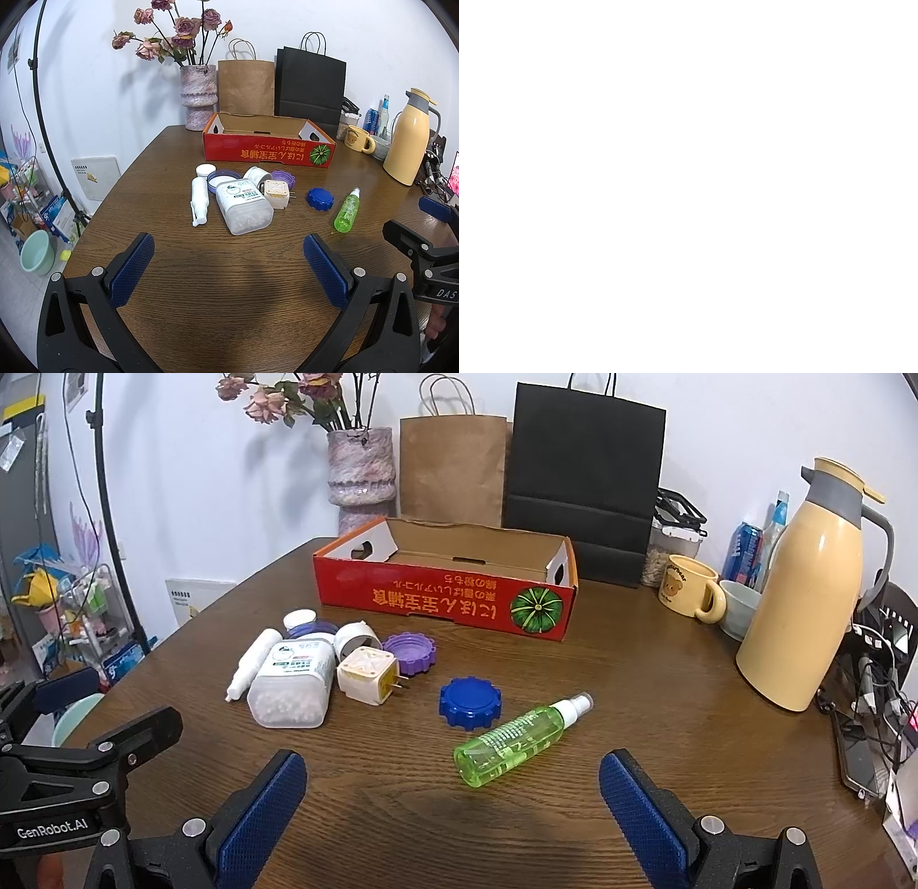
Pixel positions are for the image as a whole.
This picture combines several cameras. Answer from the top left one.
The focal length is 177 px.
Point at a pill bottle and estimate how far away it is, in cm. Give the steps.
Pixel: (243, 207)
Opposite edges: (221, 213), (263, 195)
Span in pixels = √((263 − 221)² + (213 − 195)²) = 46 px
Real span ≈ 6.4 cm
Distance from the camera = focal length × real span ÷ span in pixels = 177 × 6.4 ÷ 46 = 24.6 cm
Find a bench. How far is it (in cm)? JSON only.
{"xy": [160, 286], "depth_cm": 17.4}
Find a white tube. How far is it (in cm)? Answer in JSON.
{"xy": [198, 198], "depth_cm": 27.4}
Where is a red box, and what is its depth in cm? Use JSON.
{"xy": [268, 150], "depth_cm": 39.6}
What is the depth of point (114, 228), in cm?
24.1
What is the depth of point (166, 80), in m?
0.59
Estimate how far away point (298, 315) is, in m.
0.14
